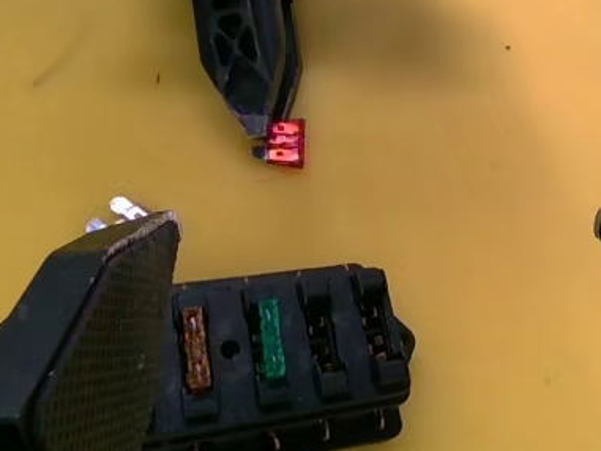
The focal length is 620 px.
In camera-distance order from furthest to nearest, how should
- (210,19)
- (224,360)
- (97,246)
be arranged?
(210,19), (224,360), (97,246)

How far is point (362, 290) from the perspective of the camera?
0.165 metres

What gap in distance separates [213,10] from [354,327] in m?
0.109

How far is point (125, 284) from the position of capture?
80mm

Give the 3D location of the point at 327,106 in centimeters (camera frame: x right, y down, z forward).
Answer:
(1.0, -4.4, 22.8)

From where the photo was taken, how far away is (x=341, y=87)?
23.3 centimetres

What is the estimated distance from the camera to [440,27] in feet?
0.840

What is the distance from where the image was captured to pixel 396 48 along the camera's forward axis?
0.246 metres

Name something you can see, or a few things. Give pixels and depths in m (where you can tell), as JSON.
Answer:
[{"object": "pale fuse", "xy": [120, 210]}, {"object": "fuse box", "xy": [287, 371], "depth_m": 0.155}]

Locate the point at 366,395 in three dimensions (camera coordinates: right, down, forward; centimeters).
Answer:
(1.7, 4.2, 15.7)

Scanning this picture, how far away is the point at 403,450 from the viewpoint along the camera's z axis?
7.08 inches

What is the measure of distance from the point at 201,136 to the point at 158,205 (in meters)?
0.031

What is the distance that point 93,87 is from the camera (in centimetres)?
21.4

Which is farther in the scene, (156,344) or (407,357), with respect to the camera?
(407,357)

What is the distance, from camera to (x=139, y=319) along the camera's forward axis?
8.7 centimetres

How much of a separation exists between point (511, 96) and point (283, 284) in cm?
13.9

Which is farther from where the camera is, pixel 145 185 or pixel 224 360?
pixel 145 185
